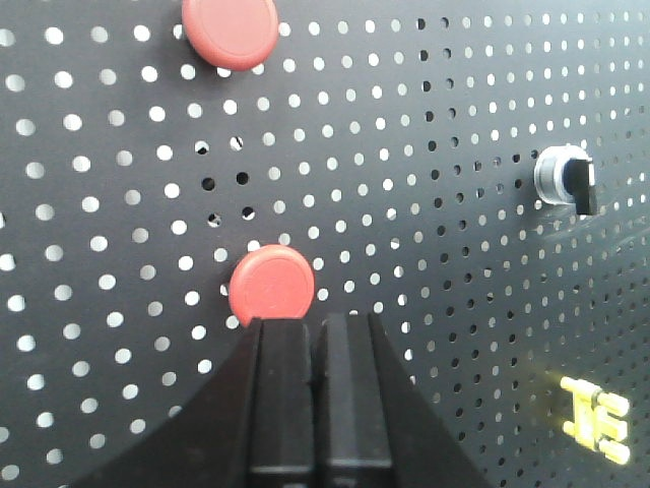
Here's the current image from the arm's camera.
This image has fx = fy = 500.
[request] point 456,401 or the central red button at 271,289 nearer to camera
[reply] the central red button at 271,289
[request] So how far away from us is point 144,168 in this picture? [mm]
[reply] 205 millimetres
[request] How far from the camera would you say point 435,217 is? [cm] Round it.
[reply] 28 centimetres
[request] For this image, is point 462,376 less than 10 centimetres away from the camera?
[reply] no
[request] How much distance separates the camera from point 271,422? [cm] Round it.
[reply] 8 centimetres
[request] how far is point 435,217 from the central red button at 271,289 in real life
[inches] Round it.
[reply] 5 inches
